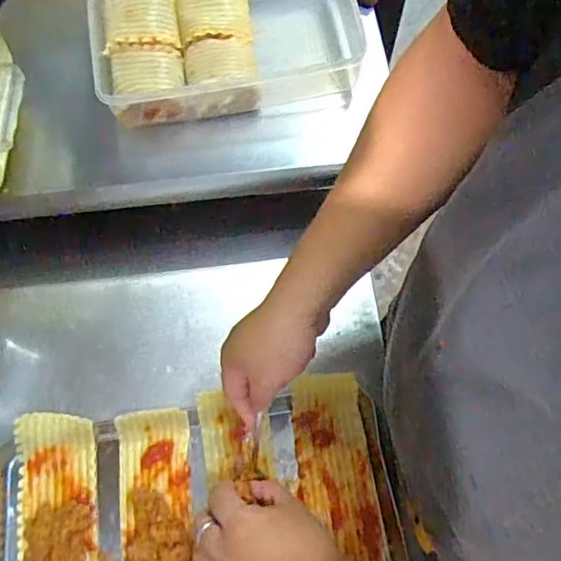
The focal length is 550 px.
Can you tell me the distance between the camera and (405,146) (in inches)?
15.73

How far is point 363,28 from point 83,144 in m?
0.367

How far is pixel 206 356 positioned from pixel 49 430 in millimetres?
175

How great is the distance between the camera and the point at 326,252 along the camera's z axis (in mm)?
427

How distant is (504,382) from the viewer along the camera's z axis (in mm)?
255

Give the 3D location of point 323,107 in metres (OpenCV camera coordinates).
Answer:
(0.051, -0.201, 0.632)

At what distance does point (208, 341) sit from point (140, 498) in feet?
0.580

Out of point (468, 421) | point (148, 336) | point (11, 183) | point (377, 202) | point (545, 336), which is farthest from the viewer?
point (148, 336)

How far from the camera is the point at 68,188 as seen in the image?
586 mm

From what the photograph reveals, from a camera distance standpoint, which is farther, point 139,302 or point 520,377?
point 139,302

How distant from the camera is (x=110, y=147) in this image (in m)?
0.619

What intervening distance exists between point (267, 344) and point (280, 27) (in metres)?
0.406

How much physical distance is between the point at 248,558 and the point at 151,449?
188 millimetres

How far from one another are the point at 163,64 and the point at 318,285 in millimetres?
337

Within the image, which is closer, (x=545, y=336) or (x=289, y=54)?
(x=545, y=336)

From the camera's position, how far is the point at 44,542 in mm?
535

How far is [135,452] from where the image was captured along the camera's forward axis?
581 millimetres

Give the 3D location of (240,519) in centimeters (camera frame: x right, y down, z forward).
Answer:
(-3.2, 19.6, 45.6)

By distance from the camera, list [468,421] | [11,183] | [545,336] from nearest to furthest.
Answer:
1. [545,336]
2. [468,421]
3. [11,183]

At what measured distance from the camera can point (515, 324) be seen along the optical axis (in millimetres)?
248

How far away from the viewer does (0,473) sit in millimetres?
580

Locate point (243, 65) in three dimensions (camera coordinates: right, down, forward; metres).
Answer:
(-0.041, -0.245, 0.623)

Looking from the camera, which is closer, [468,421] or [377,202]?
[468,421]
